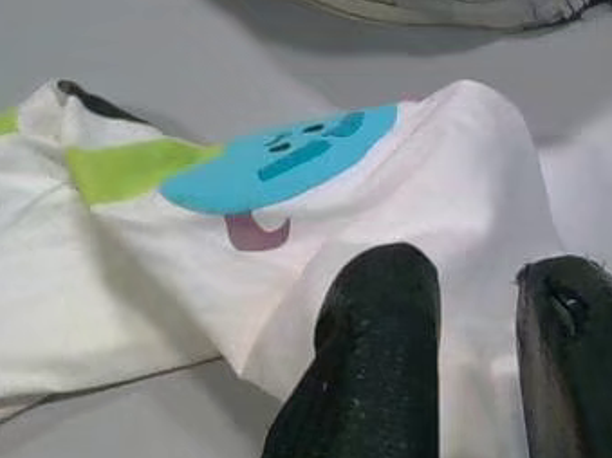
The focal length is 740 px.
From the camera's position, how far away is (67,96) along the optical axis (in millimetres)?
384

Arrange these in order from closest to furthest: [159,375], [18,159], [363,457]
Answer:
[363,457]
[159,375]
[18,159]

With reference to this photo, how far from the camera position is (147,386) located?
320 mm

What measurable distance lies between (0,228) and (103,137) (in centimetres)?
9.9

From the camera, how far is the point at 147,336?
31.5 centimetres

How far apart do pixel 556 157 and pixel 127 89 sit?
10.25 inches

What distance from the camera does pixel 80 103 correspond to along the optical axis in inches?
14.67

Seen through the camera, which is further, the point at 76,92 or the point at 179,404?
the point at 76,92

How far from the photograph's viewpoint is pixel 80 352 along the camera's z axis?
0.324 meters

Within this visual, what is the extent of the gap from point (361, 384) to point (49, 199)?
349mm

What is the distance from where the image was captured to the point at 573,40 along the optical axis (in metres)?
0.329

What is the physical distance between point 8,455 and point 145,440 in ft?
0.227

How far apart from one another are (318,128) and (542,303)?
7.99 inches

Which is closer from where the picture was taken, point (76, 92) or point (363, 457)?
point (363, 457)

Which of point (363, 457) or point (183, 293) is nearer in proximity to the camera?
point (363, 457)

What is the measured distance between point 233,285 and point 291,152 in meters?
0.054

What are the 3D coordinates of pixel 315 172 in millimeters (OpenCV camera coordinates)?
(4, -19, 249)

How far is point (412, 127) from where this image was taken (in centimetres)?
24.5

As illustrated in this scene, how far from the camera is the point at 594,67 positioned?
316 mm

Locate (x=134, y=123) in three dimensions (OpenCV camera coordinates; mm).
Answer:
(-77, -48, 350)

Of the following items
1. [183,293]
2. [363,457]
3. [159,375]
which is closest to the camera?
[363,457]

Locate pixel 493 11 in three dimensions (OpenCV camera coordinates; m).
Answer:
(0.086, -0.100, 0.326)

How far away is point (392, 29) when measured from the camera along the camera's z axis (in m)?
0.383
